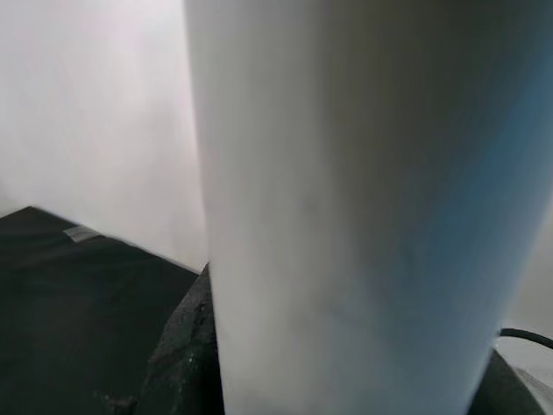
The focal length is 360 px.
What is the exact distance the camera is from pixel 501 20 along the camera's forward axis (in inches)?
1.78

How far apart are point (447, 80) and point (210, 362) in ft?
0.182

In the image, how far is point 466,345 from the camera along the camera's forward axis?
0.055 metres

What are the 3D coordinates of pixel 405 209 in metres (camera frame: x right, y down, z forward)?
(0.017, 0.000, 0.047)

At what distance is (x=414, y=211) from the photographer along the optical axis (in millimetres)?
47

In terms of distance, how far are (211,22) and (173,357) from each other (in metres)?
0.058

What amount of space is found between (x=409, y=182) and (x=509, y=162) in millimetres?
57

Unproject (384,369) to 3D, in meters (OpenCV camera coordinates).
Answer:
(0.016, 0.024, 0.053)

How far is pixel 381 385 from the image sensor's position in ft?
0.176

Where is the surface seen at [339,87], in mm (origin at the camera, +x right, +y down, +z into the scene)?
(8, -15, 46)

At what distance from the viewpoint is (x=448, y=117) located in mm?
46

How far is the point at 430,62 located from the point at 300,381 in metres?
0.049

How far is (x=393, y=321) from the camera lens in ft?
0.167

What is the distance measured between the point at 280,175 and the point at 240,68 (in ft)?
0.060

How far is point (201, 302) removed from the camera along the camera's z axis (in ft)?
0.243

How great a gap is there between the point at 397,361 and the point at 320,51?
0.147ft

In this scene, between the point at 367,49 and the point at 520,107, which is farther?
the point at 520,107

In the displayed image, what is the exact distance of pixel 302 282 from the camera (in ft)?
0.169

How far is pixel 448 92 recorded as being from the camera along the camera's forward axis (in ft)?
0.148
